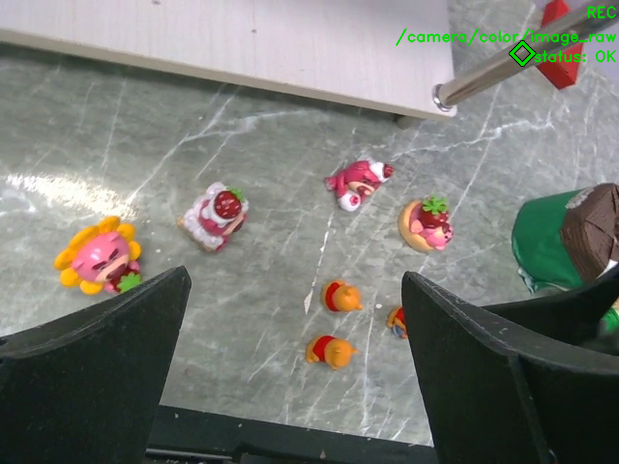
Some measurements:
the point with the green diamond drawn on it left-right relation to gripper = right
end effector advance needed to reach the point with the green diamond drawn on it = 242 mm
